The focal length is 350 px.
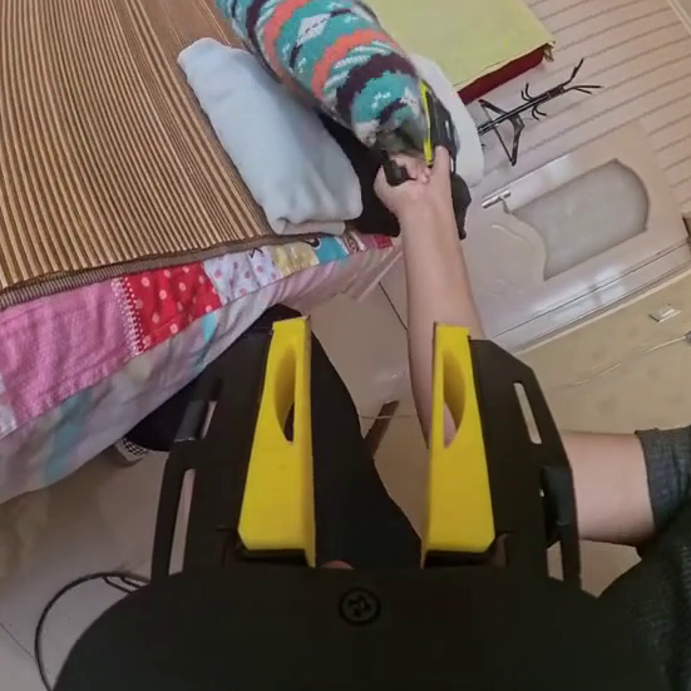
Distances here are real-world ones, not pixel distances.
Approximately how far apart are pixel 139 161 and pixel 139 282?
18.1 centimetres

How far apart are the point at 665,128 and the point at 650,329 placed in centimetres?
191.0

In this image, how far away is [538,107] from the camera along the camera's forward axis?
1.972 m

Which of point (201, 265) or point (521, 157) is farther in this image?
point (521, 157)

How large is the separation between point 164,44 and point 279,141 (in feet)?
1.131

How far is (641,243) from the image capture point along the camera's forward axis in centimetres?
204.4

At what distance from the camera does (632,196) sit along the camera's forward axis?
193.7 centimetres

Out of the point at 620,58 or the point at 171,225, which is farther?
the point at 620,58

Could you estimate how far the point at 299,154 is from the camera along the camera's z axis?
0.641 metres

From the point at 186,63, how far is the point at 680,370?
1571mm

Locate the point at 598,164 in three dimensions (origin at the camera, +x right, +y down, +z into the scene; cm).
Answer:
(185.1, -133.2, 196.5)

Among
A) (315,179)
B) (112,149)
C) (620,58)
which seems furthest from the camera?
(620,58)

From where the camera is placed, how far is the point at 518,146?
7.195 feet

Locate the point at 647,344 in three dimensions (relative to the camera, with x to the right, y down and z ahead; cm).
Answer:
(119.4, 0.7, 107.9)

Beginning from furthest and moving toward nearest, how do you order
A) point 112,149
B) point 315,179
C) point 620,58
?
point 620,58 → point 315,179 → point 112,149

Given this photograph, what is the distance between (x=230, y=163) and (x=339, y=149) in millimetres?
301

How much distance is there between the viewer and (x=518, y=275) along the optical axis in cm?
266.2

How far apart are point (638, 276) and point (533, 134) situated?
1.389 m

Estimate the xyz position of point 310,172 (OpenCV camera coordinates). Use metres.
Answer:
(-0.077, -0.350, 0.668)

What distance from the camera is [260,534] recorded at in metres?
0.065

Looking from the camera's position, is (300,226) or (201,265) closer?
(201,265)

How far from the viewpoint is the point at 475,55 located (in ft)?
5.767

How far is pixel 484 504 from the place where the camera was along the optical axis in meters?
0.067
